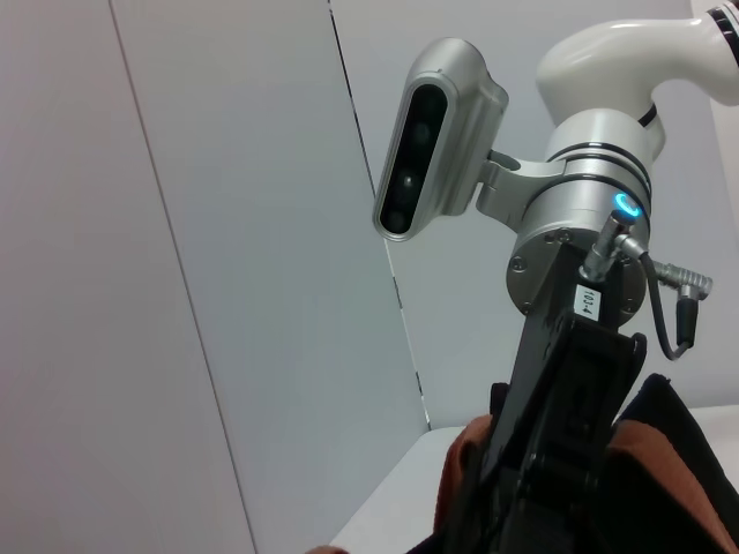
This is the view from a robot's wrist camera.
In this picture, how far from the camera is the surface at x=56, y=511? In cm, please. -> 44.6 cm
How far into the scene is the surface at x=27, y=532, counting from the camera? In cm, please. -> 42.6 cm
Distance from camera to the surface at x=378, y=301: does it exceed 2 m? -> no
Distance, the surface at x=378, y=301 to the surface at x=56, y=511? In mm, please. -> 522 mm
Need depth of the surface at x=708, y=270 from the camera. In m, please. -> 0.793 m
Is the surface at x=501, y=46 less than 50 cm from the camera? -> no
